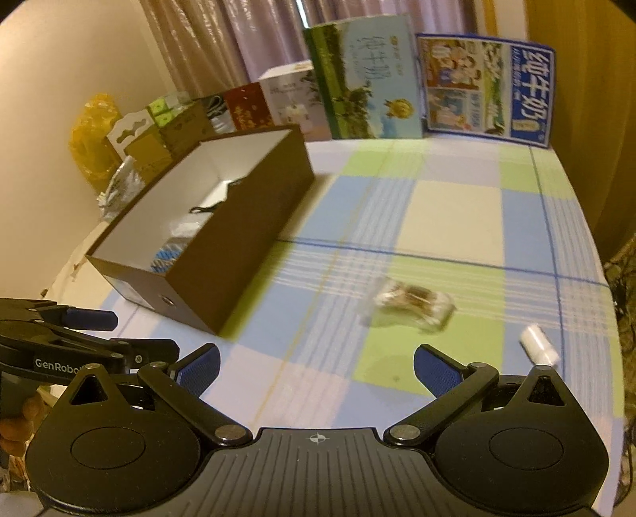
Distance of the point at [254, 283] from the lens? Approx. 15.6 inches
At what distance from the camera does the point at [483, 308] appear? Approx. 11.3 inches
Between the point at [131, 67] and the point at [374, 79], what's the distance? Approx. 70.3 inches
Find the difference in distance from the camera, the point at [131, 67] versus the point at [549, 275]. Approx. 38.7 inches
